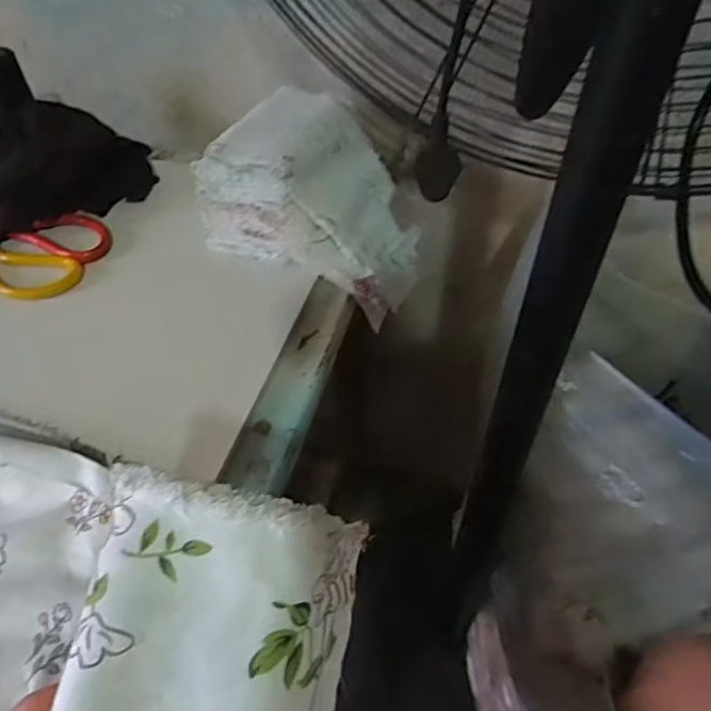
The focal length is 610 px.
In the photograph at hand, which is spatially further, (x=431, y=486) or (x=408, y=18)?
(x=431, y=486)

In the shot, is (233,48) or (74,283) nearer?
(74,283)

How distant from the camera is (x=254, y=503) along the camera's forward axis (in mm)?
222

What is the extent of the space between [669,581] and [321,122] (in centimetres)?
47.6

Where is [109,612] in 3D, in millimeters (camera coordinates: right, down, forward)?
(-88, 91, 211)

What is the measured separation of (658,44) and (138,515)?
0.976 feet

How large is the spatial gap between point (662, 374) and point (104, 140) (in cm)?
64.1

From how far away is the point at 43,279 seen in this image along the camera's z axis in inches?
19.38

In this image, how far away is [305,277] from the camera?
19.58 inches

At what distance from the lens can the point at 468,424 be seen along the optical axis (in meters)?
0.82

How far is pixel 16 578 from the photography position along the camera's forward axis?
0.32m

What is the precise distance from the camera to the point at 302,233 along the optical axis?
0.49m

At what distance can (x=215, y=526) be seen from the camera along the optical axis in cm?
21.9

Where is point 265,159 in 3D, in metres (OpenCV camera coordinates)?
(-0.071, -0.151, 0.466)

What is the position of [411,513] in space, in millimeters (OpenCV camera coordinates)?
(79, 233, 909)

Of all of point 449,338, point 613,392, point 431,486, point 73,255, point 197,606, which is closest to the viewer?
point 197,606

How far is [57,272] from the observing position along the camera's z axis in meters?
0.50

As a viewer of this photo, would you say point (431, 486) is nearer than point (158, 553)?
No

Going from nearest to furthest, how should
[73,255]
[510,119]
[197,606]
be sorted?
1. [197,606]
2. [510,119]
3. [73,255]

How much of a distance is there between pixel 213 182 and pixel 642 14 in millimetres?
321

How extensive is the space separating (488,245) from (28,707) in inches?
23.25

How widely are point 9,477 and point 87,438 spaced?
5.3 cm

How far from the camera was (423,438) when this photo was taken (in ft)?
2.85
